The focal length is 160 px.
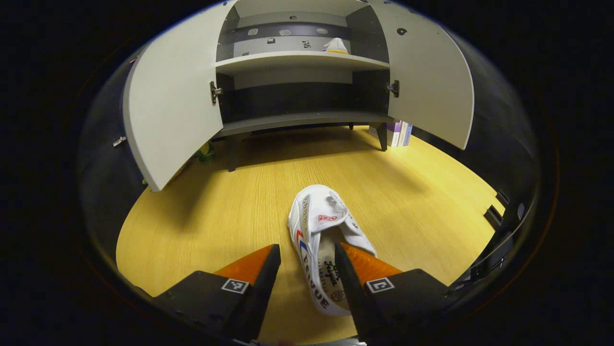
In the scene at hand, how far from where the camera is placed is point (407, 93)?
0.270 metres

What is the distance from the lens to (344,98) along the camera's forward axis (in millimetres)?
567

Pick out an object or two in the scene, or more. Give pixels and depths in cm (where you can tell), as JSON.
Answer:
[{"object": "white canvas sneaker", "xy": [322, 240]}, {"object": "shoe cabinet", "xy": [302, 60], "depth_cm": 30.6}, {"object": "wooden floor", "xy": [201, 211], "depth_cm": 26.5}]

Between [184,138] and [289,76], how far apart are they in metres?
0.506

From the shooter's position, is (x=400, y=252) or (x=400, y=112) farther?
(x=400, y=112)

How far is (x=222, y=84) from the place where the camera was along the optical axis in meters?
0.319

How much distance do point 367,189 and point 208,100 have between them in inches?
15.33

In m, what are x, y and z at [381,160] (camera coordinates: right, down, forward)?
(0.213, -0.046, 0.405)

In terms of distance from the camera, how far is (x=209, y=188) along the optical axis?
0.334 meters

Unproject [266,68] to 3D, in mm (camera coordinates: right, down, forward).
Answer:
(-138, -407, 390)

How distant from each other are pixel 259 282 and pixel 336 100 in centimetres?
67.7

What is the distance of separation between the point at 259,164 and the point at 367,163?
0.993 feet

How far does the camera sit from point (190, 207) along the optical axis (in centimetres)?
27.3

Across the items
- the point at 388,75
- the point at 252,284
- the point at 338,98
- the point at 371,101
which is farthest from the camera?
the point at 338,98

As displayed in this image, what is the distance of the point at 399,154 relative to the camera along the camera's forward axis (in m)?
0.432

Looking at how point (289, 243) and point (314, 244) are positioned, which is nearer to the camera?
point (314, 244)

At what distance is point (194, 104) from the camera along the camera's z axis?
0.571 feet

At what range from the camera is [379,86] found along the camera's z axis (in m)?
0.371
